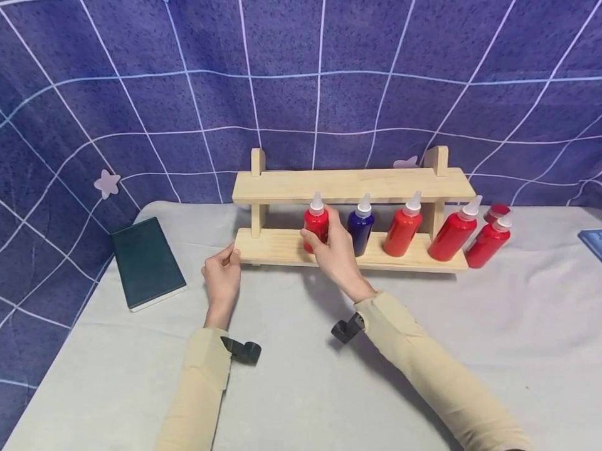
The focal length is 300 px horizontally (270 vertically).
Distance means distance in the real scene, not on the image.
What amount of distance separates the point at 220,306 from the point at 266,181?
0.827 feet

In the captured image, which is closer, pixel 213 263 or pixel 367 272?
pixel 213 263

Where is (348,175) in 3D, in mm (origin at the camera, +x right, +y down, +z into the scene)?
(84, -98, 544)

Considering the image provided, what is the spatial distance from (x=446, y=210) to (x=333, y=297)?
25.9cm

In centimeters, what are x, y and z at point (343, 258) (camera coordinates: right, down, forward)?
(5.9, 5.1, 42.0)

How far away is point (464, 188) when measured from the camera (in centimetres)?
51.6

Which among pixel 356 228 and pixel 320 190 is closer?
pixel 356 228

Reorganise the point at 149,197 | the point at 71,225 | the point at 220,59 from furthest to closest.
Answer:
the point at 149,197 > the point at 71,225 > the point at 220,59

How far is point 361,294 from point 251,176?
0.297 meters

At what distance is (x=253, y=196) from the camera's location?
1.684 feet

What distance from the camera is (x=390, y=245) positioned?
1.690 ft

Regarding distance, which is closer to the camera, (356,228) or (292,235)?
(356,228)

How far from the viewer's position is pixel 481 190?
67.2cm

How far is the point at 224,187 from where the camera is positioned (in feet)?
2.164

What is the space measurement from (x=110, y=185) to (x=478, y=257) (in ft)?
2.347

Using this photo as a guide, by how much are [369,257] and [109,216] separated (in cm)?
53.4

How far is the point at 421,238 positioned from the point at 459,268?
78mm

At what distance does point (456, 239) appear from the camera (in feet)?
1.557

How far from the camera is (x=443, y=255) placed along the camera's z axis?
1.664ft

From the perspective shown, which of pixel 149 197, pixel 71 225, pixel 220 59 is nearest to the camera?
pixel 220 59

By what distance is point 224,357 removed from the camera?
1.266 feet

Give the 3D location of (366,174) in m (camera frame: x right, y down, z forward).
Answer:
(0.115, -0.100, 0.540)

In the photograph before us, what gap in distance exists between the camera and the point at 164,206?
2.198 feet
